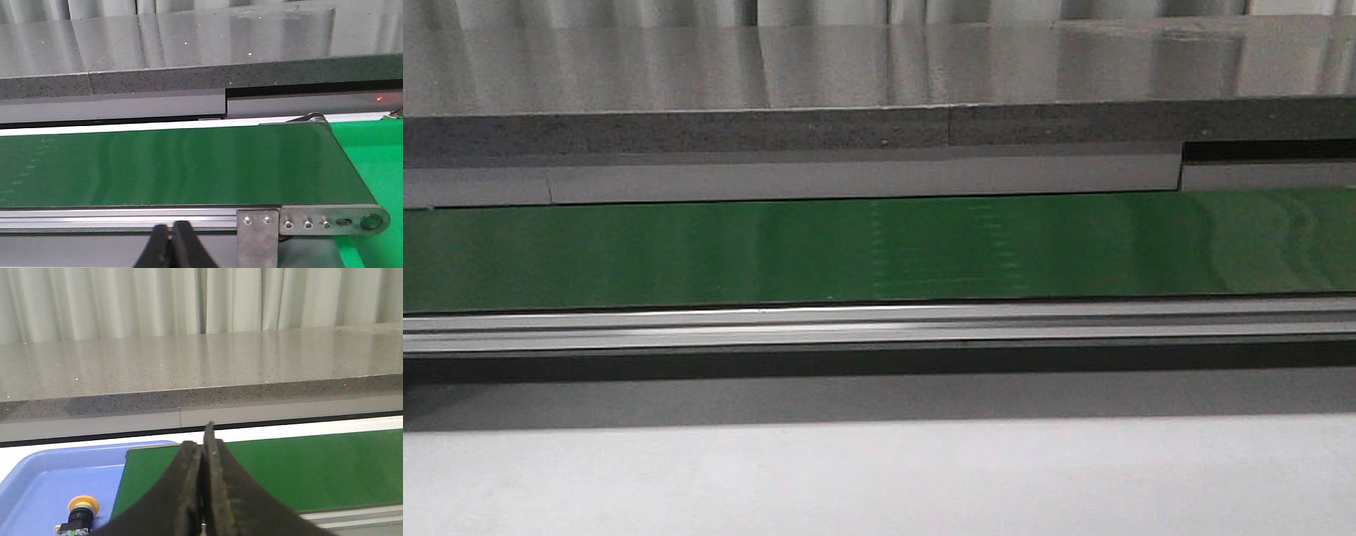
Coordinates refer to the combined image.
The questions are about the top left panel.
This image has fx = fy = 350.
> Along the gripper's axis, how far is the green tray at pixel (374, 169) ahead of the jaws? [metres] No need to be exact.
0.29 m
> Is the green tray at pixel (374, 169) found on the right side of the jaws from the camera's view?
Yes
